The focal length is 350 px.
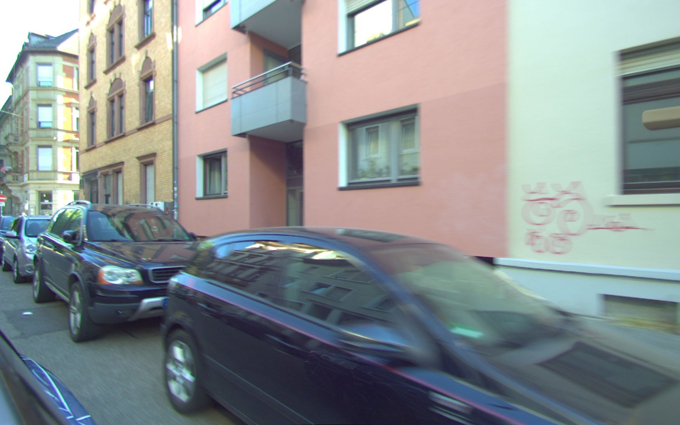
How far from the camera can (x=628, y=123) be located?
441 cm

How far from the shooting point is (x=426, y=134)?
19.7ft

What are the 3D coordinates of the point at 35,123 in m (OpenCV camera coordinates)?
(-25.48, -7.24, 30.11)

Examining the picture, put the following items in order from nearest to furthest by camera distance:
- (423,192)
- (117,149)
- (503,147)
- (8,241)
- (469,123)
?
1. (503,147)
2. (469,123)
3. (423,192)
4. (8,241)
5. (117,149)

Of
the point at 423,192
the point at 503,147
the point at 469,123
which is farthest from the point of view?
the point at 423,192

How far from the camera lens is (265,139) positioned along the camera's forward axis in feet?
32.1

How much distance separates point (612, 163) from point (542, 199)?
2.88ft

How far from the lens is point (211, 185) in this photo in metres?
12.0

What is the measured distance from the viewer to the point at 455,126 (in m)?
5.70

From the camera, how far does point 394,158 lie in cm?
718

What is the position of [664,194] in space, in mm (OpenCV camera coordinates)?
(3856, -194, 4134)

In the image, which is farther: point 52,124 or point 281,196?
point 52,124

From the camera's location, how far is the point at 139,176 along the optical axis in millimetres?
14558

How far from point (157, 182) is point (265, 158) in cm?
608

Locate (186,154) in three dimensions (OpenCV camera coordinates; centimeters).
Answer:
(-493, -184, 1178)

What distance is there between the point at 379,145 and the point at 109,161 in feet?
49.6

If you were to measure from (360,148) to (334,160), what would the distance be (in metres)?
1.22

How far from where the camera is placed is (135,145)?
14.7m

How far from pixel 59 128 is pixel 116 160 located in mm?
19944

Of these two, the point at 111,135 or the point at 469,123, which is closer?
the point at 469,123

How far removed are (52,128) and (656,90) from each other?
38.4m

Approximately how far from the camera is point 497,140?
5226 millimetres

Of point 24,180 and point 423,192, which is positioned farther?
point 24,180
